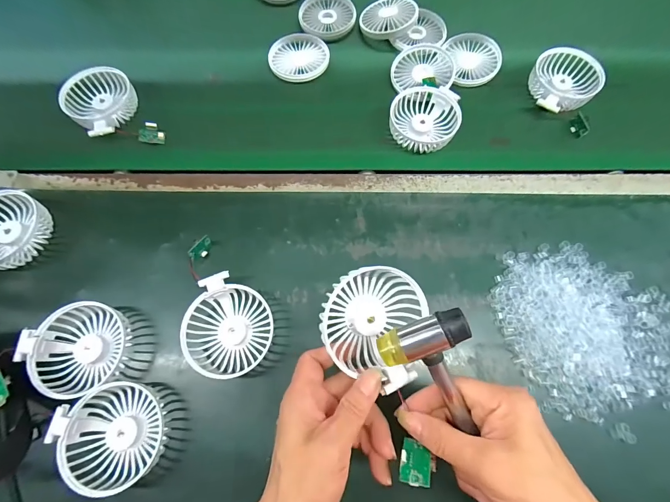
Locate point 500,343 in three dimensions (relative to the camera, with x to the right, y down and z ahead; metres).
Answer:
(0.174, 0.097, 0.349)

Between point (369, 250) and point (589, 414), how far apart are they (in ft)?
0.88

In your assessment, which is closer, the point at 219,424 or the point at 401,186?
the point at 219,424

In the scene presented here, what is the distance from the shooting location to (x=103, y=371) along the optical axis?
33.7 cm

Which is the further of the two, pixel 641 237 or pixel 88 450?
pixel 641 237

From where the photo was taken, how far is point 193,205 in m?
0.41

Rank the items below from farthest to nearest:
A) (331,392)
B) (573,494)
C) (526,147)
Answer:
(526,147) → (331,392) → (573,494)

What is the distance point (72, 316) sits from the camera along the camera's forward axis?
1.136ft

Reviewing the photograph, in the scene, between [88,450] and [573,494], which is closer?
[573,494]

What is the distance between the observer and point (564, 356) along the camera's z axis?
0.33 m

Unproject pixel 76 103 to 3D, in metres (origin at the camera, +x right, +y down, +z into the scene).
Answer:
(-0.343, -0.196, 0.438)

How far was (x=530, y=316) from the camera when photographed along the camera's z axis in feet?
1.13

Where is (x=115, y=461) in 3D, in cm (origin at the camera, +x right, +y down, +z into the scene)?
(-20.2, 19.4, 30.4)

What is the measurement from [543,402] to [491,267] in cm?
14.3

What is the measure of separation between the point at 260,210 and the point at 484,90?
354mm

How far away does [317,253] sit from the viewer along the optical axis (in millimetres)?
381

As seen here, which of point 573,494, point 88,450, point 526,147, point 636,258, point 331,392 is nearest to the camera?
point 573,494

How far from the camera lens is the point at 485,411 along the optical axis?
22.2cm

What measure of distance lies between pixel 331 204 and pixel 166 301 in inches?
8.67

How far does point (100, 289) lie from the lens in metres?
0.37

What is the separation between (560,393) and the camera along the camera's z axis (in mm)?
328

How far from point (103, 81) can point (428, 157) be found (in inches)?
17.77

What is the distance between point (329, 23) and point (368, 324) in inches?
18.75
